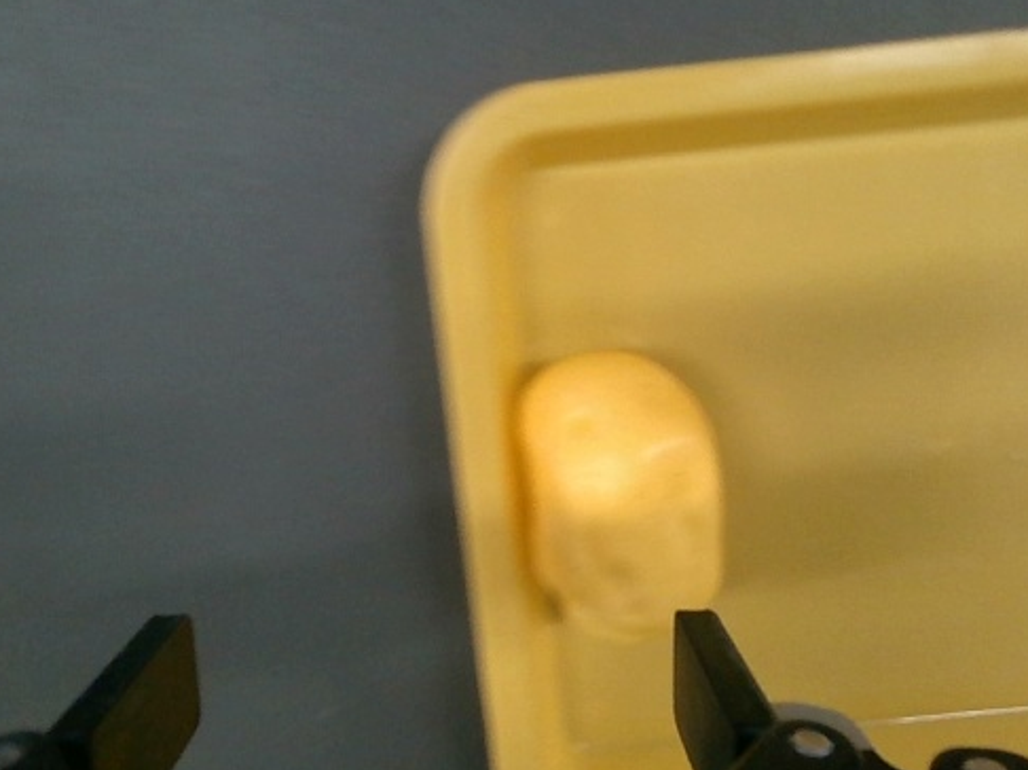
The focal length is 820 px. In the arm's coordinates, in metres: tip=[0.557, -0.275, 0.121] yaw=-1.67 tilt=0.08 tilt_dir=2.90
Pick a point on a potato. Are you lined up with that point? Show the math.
Potato: pixel (620, 493)
Going straight down, the gripper lands at: (459, 504)
Gap right in the image ≈ 0.047 m
Gap up in the image ≈ 0.010 m
Image right, in the arm's axes = (cos(yaw), sin(yaw)) = (cos(-1.67), sin(-1.67)) = (-0.099, -0.995)
Image up, in the arm's axes = (-sin(yaw), cos(yaw)) = (0.995, -0.099)
Move = gap right * image right + gap up * image up = 0.047 * (-0.099, -0.995) + 0.010 * (0.995, -0.099) = (0.005, -0.048) m
Target = tip + move = (0.557, -0.275) + (0.005, -0.048) = (0.562, -0.323) m
Length of the move = sqrt(0.005^2 + (-0.048)^2) = 0.048 m
Lined up (within 0.02 m)? 0.048 >= 0.02, so no
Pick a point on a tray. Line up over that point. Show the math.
Tray: pixel (906, 218)
Going straight down, the gripper lands at: (459, 504)
Gap right in the image ≈ 0.145 m
Gap up in the image ≈ 0.086 m
Image right, in the arm's axes = (cos(yaw), sin(yaw)) = (cos(-1.67), sin(-1.67)) = (-0.099, -0.995)
Image up, in the arm's axes = (-sin(yaw), cos(yaw)) = (0.995, -0.099)
Move = gap right * image right + gap up * image up = 0.145 * (-0.099, -0.995) + 0.086 * (0.995, -0.099) = (0.071, -0.153) m
Target = tip + move = (0.557, -0.275) + (0.071, -0.153) = (0.628, -0.428) m
Length of the move = sqrt(0.071^2 + (-0.153)^2) = 0.169 m
Lined up already (within 0.02 m)? 0.169 >= 0.02, so no
